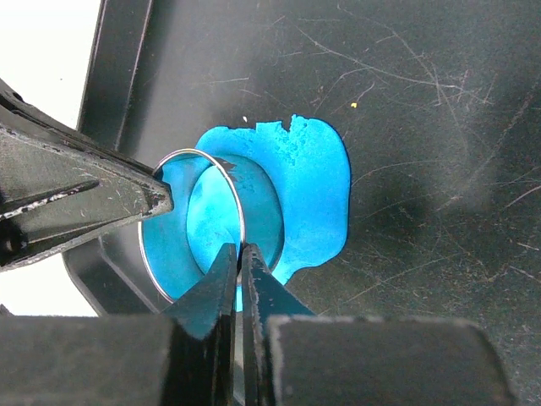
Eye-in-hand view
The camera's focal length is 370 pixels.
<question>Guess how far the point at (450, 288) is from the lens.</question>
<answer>About 14 centimetres</answer>
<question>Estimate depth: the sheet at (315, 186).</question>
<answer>About 16 centimetres</answer>
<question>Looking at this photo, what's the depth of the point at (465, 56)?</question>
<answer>About 13 centimetres</answer>
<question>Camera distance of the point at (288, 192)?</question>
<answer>About 17 centimetres</answer>
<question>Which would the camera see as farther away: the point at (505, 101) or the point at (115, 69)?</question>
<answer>The point at (115, 69)</answer>
